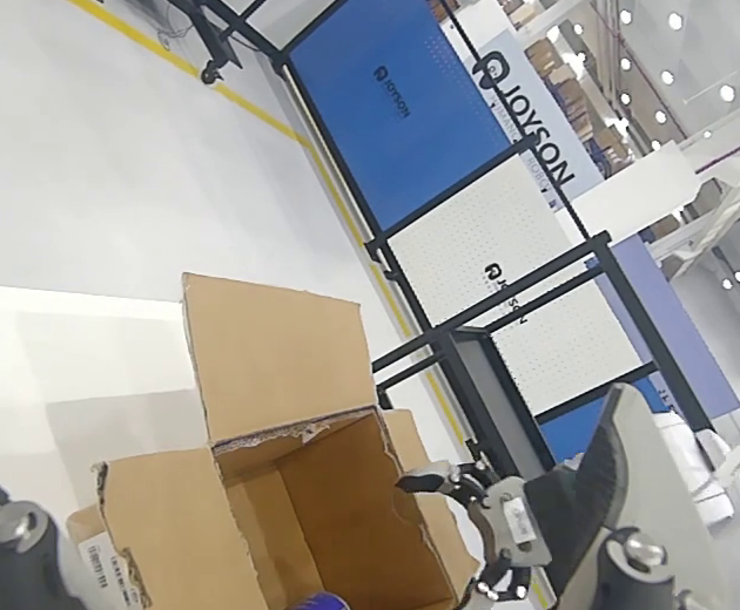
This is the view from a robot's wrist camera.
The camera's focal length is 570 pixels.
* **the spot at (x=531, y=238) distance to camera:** 323.8 centimeters.
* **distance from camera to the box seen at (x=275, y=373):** 45.7 centimeters.
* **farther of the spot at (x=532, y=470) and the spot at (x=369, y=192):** The spot at (x=369, y=192).
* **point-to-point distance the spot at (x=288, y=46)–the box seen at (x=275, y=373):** 400.7 centimeters.
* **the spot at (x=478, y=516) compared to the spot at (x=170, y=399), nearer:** The spot at (x=478, y=516).
